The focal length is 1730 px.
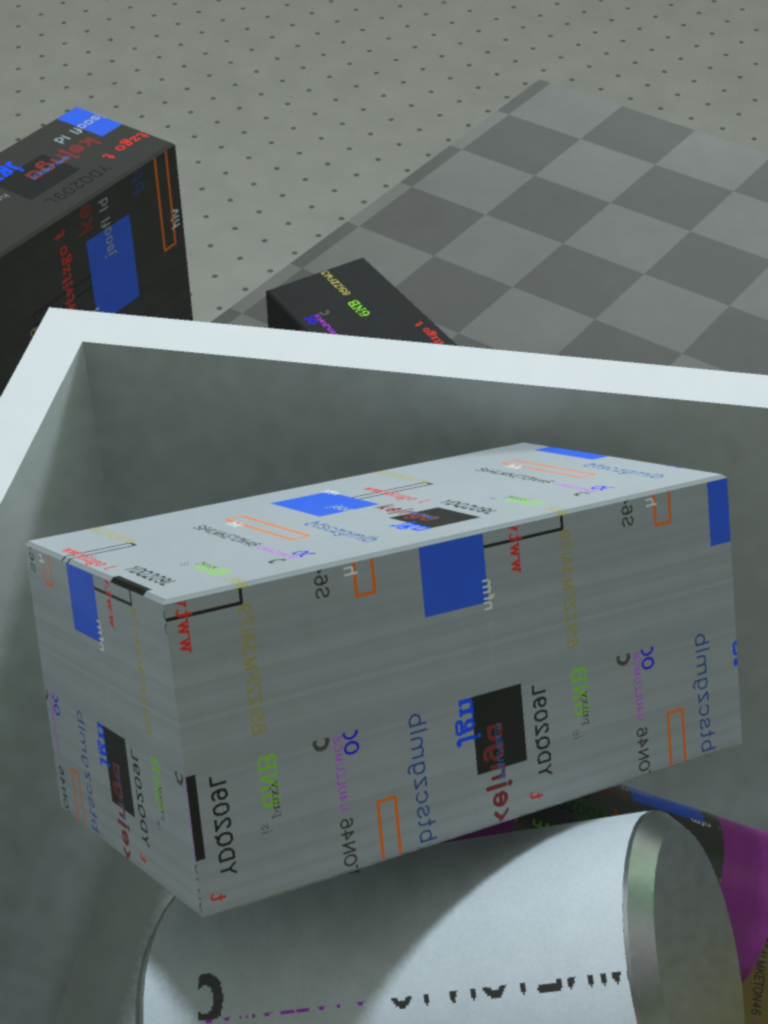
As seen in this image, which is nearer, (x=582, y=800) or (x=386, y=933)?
(x=386, y=933)

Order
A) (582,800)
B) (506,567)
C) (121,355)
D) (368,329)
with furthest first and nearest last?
(368,329), (121,355), (582,800), (506,567)

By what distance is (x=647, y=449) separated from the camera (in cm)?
44.1

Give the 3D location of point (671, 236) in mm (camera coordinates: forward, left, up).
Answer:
(791, -131, 126)

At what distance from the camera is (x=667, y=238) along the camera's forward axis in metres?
0.790

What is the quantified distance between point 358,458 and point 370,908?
0.135m

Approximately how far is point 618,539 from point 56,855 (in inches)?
7.87

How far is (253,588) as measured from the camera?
319mm

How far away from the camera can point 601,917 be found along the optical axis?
1.118 ft

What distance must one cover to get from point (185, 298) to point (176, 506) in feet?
0.355

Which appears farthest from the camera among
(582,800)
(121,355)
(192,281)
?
(192,281)

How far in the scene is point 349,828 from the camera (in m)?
0.337

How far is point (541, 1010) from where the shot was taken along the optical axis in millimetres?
341

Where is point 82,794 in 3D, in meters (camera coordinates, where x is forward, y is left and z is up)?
(0.373, 0.065, -0.061)

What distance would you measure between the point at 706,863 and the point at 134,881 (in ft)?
0.685

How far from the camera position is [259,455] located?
0.465 m

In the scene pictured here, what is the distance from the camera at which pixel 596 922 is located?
1.118ft

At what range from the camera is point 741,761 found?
51.4 cm

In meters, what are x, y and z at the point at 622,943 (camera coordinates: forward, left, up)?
(0.336, -0.046, -0.084)

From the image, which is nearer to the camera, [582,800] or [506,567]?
[506,567]

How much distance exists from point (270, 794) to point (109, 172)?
253 millimetres

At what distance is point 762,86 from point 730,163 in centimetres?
157.1
